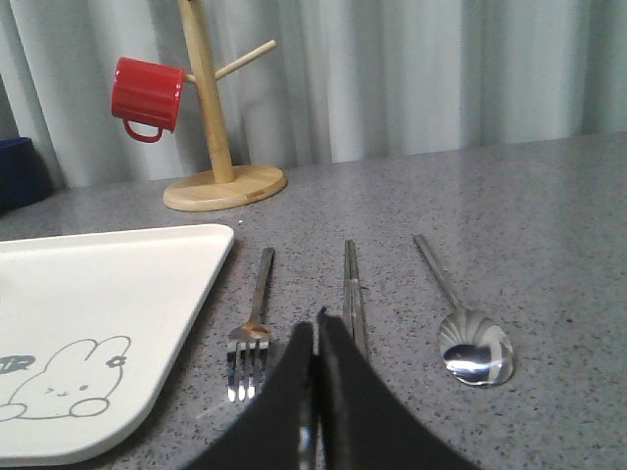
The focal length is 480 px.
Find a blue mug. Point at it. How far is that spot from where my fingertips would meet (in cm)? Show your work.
Where the fingertips would meet: pixel (322, 356), depth: about 11.7 cm
Blue mug: pixel (24, 176), depth: about 62.6 cm
Ahead = object depth - fingertip depth = 62.6 - 11.7 = 50.9 cm
Right of the fingertips: about -37.0 cm
Down from the fingertips: about -9.2 cm
Total distance = sqrt(ahead^2 + right^2 + down^2) = sqrt(50.9^2 + (-37.0)^2 + (-9.2)^2) = 63.6 cm
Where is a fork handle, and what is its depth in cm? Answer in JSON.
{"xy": [268, 252], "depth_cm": 41.0}
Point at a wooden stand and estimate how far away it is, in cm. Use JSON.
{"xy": [225, 186], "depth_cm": 57.3}
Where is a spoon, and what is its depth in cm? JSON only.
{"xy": [475, 348], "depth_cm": 25.6}
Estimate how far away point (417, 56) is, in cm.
61.6
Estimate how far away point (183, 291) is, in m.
0.362
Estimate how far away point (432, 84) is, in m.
0.627
